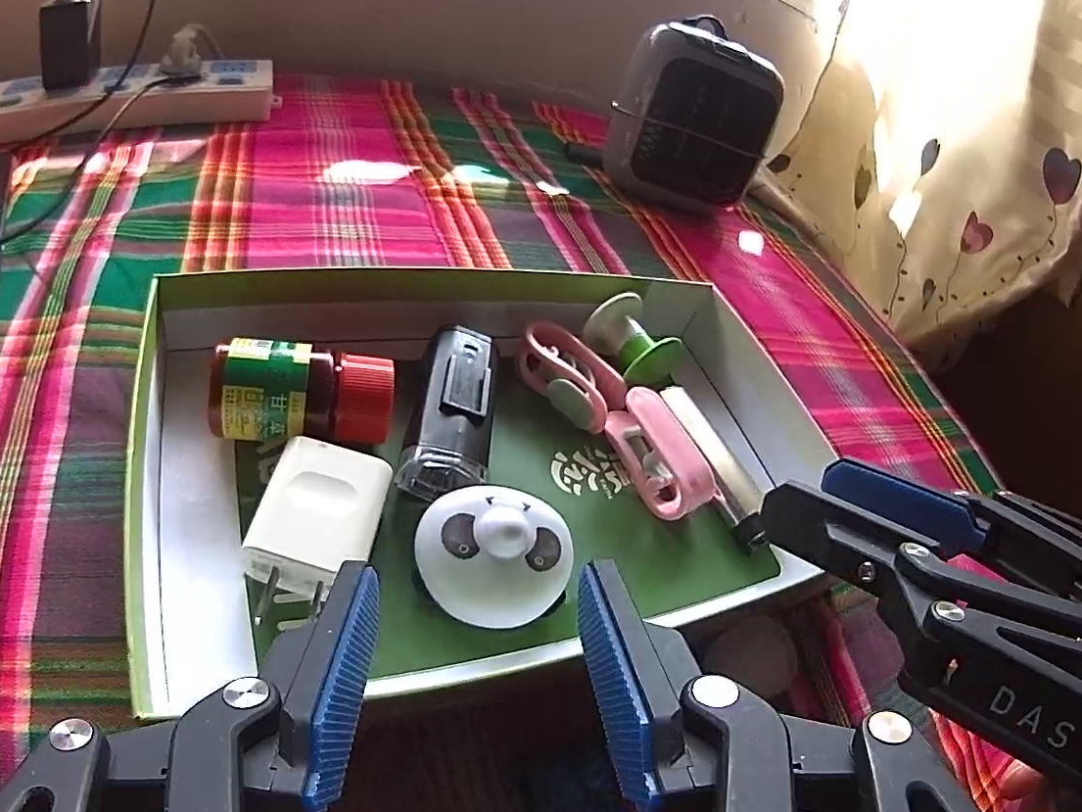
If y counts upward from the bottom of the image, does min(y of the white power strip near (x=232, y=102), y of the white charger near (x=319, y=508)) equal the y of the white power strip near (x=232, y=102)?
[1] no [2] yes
[1] no
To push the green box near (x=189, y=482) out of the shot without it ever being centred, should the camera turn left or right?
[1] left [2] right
[2] right
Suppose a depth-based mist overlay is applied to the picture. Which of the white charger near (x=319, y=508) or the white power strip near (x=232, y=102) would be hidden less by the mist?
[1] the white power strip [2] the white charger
[2] the white charger
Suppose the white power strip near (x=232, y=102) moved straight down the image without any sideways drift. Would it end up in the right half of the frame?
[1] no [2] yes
[1] no
